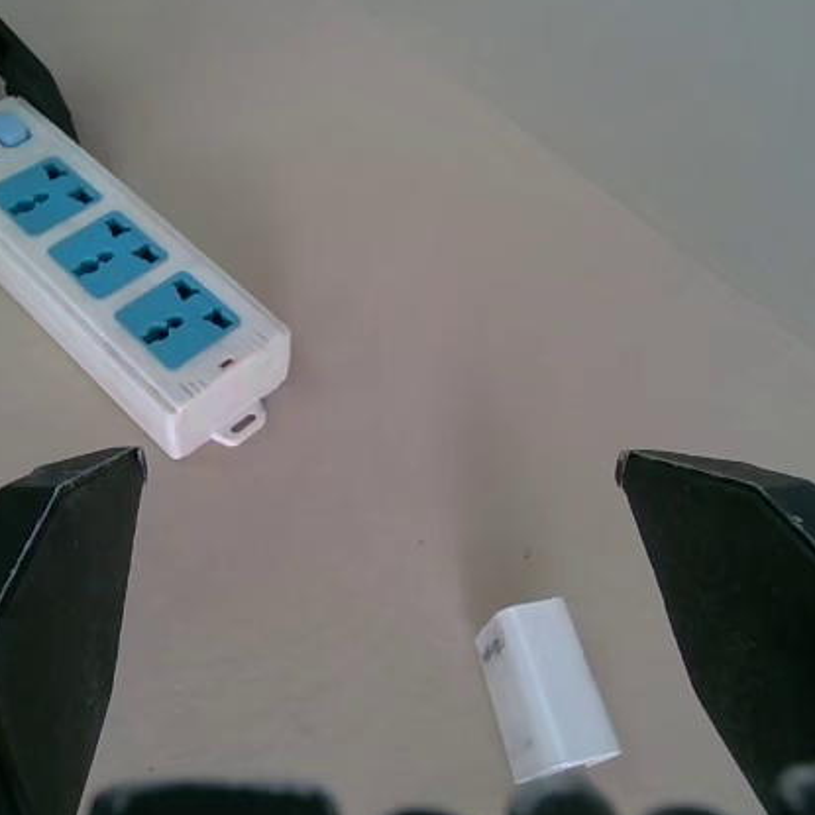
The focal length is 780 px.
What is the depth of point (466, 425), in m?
0.29
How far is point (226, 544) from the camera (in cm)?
25.3
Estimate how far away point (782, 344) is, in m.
0.33
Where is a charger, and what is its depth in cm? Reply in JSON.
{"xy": [546, 688], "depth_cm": 20.7}
